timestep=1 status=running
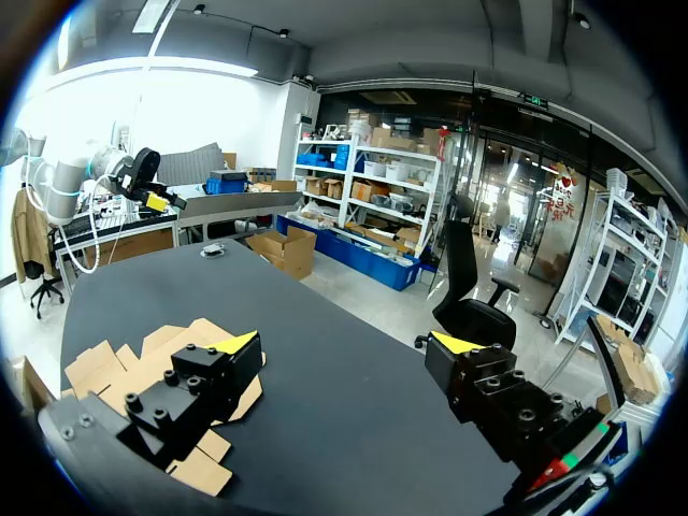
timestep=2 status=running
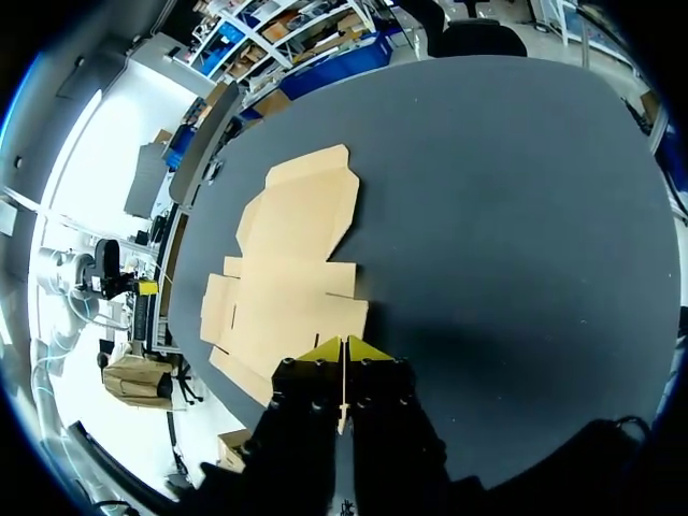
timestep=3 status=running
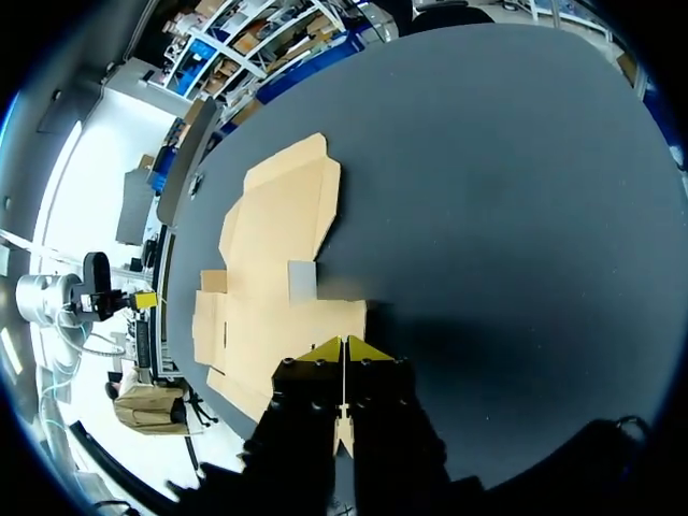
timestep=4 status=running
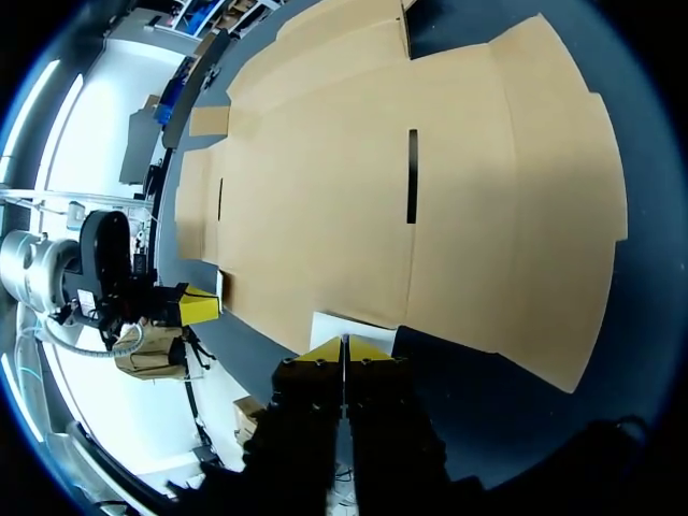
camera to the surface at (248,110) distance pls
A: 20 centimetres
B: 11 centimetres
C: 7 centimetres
A
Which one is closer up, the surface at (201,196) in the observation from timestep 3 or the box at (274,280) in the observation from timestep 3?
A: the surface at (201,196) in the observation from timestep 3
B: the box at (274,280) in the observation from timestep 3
B
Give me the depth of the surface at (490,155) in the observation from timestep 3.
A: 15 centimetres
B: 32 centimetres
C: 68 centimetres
A
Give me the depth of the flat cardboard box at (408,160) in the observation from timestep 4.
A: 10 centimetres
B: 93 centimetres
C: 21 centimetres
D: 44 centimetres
A
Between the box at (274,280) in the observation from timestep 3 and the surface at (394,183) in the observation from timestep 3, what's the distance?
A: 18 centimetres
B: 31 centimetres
A
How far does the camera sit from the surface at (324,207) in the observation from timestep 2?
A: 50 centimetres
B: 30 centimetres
B
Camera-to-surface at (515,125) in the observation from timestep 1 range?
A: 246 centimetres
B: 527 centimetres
A
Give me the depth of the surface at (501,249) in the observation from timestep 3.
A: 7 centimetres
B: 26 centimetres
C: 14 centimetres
C
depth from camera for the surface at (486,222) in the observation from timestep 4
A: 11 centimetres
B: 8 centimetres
B
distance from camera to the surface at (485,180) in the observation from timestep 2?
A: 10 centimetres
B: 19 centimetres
B
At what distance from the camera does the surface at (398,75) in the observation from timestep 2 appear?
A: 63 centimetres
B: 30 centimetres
B
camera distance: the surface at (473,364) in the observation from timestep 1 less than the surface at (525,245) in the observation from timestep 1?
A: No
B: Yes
B
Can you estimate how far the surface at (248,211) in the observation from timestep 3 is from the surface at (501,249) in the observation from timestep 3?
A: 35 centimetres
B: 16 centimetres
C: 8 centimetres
A
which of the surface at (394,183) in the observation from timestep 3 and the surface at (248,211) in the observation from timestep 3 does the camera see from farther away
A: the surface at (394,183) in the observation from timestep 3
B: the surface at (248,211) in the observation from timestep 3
B
